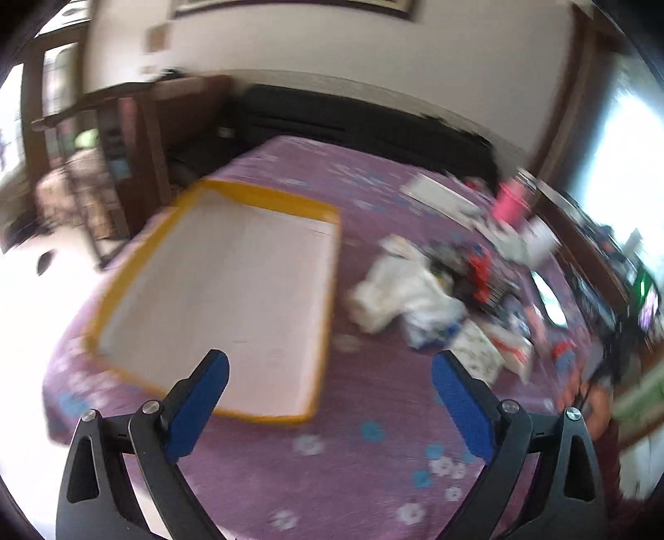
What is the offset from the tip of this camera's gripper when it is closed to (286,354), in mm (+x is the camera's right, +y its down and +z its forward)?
(-43, 40, 112)

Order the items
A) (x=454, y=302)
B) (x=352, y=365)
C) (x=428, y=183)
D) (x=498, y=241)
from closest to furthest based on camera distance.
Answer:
(x=352, y=365), (x=454, y=302), (x=498, y=241), (x=428, y=183)

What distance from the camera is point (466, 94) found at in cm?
120.6

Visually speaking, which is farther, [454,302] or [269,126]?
[269,126]

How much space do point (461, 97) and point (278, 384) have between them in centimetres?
190.9

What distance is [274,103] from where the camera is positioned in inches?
51.59

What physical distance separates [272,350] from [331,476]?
0.135 metres

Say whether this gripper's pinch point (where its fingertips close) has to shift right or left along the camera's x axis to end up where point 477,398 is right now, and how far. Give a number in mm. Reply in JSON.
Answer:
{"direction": "right", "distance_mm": 51}

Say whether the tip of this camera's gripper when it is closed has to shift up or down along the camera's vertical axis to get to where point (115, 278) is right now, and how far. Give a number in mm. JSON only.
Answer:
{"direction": "up", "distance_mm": 35}

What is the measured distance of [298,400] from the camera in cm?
21.2

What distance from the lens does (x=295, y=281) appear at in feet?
1.022

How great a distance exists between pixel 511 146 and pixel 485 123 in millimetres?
277

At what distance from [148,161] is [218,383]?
4.376ft

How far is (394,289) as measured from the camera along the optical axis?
28.3 centimetres

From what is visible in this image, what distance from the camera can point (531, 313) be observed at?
0.325 meters

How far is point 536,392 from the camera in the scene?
0.257 meters

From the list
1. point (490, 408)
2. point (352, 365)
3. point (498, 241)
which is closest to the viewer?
point (490, 408)

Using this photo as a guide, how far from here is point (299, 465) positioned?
0.556 ft

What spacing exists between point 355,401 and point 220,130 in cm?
174.7

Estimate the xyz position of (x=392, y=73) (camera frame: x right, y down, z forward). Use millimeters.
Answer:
(403, -1343, 1235)

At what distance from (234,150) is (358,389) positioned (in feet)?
5.036

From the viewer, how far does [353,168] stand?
0.622 metres

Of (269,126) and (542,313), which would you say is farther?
(269,126)

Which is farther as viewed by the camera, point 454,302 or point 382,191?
point 382,191

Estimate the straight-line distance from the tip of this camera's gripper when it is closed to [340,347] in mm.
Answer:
140

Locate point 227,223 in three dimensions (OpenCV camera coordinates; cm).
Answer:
(-15.2, -8.3, 35.0)

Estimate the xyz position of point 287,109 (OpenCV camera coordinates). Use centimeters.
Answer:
(-27.1, -105.7, 132.7)
